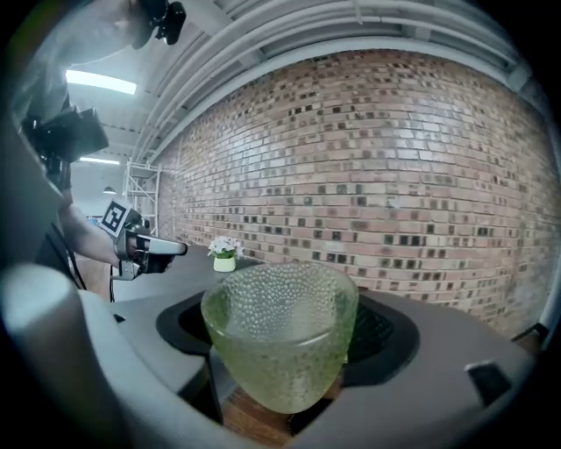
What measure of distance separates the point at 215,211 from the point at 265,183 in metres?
0.550

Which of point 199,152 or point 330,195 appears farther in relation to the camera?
point 199,152

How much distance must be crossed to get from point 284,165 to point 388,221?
0.642 m

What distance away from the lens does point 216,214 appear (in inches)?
41.91

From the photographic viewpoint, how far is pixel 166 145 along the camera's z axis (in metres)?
1.803

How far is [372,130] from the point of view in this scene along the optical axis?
0.526m

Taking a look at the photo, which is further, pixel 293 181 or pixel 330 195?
pixel 293 181

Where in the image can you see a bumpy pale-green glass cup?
(280, 338)

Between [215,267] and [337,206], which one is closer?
[337,206]

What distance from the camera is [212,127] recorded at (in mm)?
1108

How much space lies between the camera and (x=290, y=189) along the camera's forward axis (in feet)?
2.466

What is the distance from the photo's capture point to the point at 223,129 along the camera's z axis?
1021 mm

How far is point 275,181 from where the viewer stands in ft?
2.605

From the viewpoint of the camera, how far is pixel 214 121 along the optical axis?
1.101 m

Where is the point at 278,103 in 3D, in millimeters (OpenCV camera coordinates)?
(-22, -838, 767)

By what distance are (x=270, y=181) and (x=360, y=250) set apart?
64.8 centimetres

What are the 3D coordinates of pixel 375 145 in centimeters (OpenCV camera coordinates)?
(47.6, -38.1, 53.0)

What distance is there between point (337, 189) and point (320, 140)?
299 millimetres
